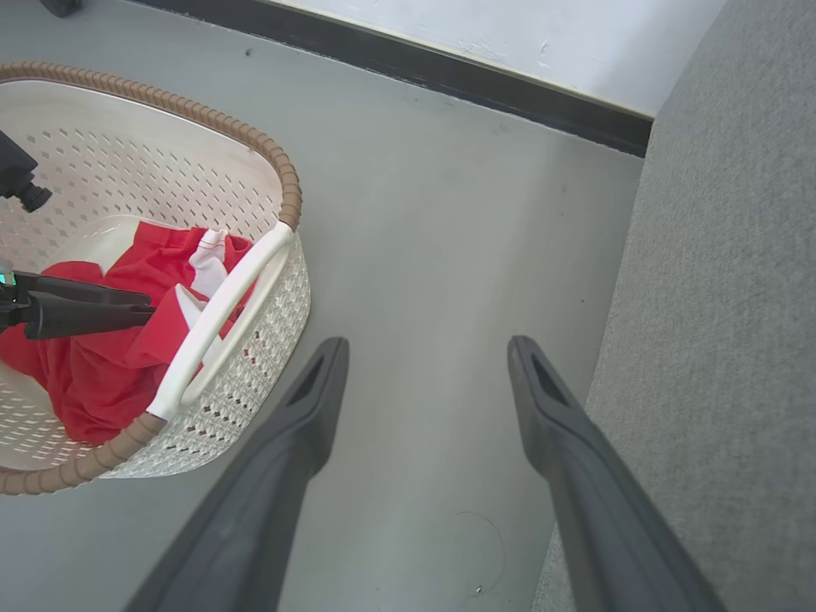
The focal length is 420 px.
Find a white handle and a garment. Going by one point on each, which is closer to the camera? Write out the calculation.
White handle: at (274, 240), depth ≈ 21.9 cm
Garment: at (100, 371), depth ≈ 28.6 cm
Comparison: 21.9 < 28.6
Closer to the camera: white handle
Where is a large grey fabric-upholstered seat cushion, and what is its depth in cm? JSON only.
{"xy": [788, 402], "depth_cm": 9.4}
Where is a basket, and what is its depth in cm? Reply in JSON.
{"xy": [150, 158], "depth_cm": 31.9}
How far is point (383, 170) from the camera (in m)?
0.44
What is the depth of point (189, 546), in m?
0.06
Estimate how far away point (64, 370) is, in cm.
30.6
